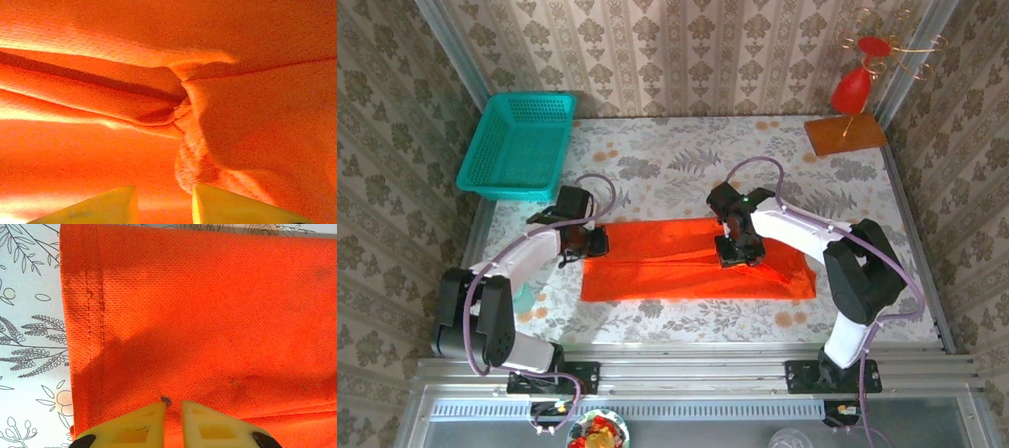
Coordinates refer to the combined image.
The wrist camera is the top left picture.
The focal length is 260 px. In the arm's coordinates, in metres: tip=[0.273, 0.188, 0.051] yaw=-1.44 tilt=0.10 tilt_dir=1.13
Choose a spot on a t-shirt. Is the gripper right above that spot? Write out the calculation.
T-shirt: at (148, 19)
Spot straight below the gripper: (170, 145)
Error right in the image ≈ -0.008 m
Error up in the image ≈ 0.060 m
Image right, in the arm's axes = (cos(yaw), sin(yaw)) = (cos(-1.44), sin(-1.44)) = (0.130, -0.991)
Image up, in the arm's axes = (-sin(yaw), cos(yaw)) = (0.991, 0.130)
Move = error right · image right + error up · image up = -0.008 · (0.130, -0.991) + 0.060 · (0.991, 0.130) = (0.058, 0.016) m
Goal = tip + move = (0.273, 0.188) + (0.058, 0.016) = (0.331, 0.204) m
Distance to move = √(0.058² + 0.016²) = 0.060 m
Lined up (within 0.02 m)? 0.060 ≥ 0.02, so no
